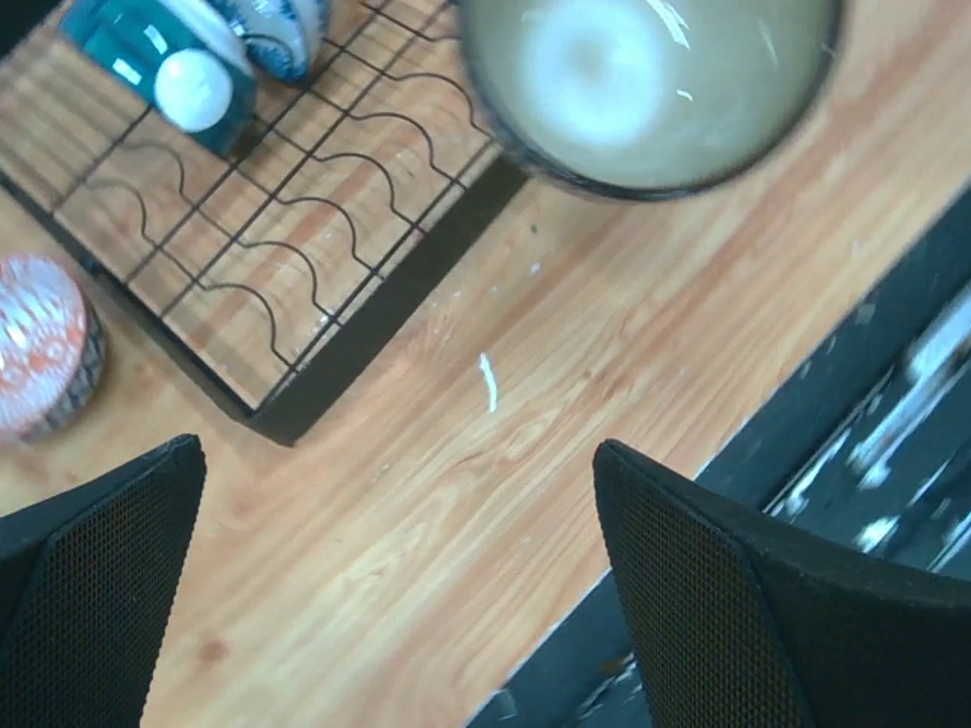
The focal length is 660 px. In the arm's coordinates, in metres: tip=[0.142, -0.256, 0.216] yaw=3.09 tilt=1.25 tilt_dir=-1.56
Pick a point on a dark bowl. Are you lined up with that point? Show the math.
Dark bowl: at (487, 64)
Where the gripper would land if lowered straight down: (476, 550)
Offset right in the picture ≈ 0.023 m
Offset up in the picture ≈ 0.128 m
Picture right, in the arm's axes = (cos(yaw), sin(yaw)) = (cos(3.09), sin(3.09)) = (-0.999, 0.052)
Picture up, in the arm's axes = (-sin(yaw), cos(yaw)) = (-0.052, -0.999)
Move = offset right · picture right + offset up · picture up = 0.023 · (-0.999, 0.052) + 0.128 · (-0.052, -0.999) = (-0.030, -0.127) m
New position = tip + move = (0.142, -0.256) + (-0.030, -0.127) = (0.112, -0.383) m
Length of the move = √((-0.030)² + (-0.127)²) = 0.130 m
Lined up (within 0.02 m)? 0.130 ≥ 0.02, so no
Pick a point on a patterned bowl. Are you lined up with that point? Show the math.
Patterned bowl: at (9, 342)
Where the gripper would land if lowered straight down: (476, 550)
Offset right in the picture ≈ -0.290 m
Offset up in the picture ≈ 0.126 m
Picture right, in the arm's axes = (cos(yaw), sin(yaw)) = (cos(3.09), sin(3.09)) = (-0.999, 0.052)
Picture up, in the arm's axes = (-sin(yaw), cos(yaw)) = (-0.052, -0.999)
Move = offset right · picture right + offset up · picture up = -0.290 · (-0.999, 0.052) + 0.126 · (-0.052, -0.999) = (0.283, -0.141) m
New position = tip + move = (0.142, -0.256) + (0.283, -0.141) = (0.425, -0.397) m
Length of the move = √(0.283² + (-0.141)²) = 0.316 m
Lined up (within 0.02 m)? 0.316 ≥ 0.02, so no
